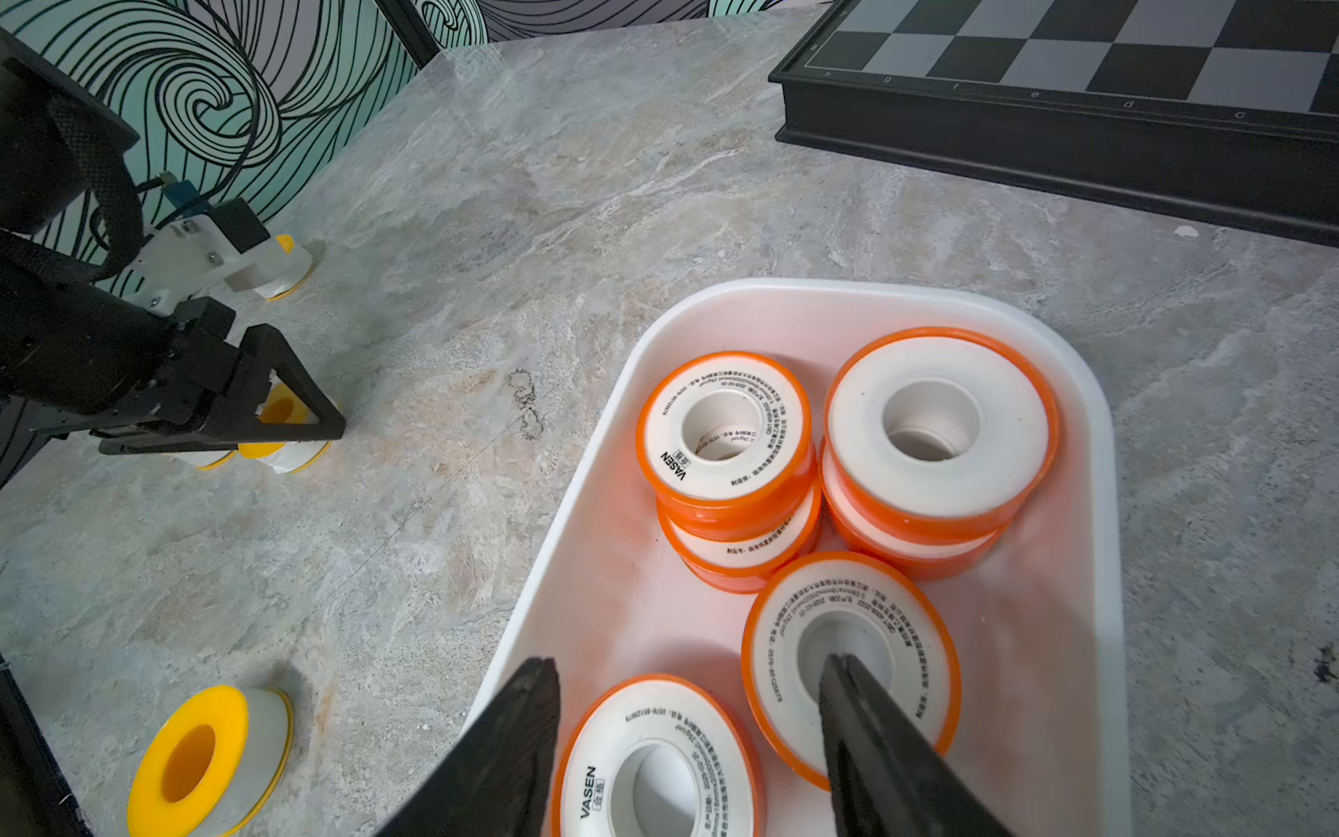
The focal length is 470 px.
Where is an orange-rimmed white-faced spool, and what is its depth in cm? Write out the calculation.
Pixel: (839, 602)
Edge pixels: (747, 694), (947, 632)
Apparent size = sqrt((947 - 747)^2 + (694 - 632)^2) = 209 px
True size: about 6.9 cm
Distance = focal length * true size / apparent size = 470 * 6.9 / 209 = 15.5 cm
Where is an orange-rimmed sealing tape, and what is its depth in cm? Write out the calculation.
Pixel: (1006, 385)
Edge pixels: (913, 328), (979, 537)
Apparent size = sqrt((979 - 913)^2 + (537 - 328)^2) = 219 px
True size: about 7.4 cm
Distance = focal length * true size / apparent size = 470 * 7.4 / 219 = 15.9 cm
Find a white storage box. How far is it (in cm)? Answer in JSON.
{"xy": [616, 612], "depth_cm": 19.9}
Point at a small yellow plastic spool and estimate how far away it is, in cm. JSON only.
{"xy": [216, 757], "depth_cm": 21.1}
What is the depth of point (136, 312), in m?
0.25
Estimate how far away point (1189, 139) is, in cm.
21.4
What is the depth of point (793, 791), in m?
0.16
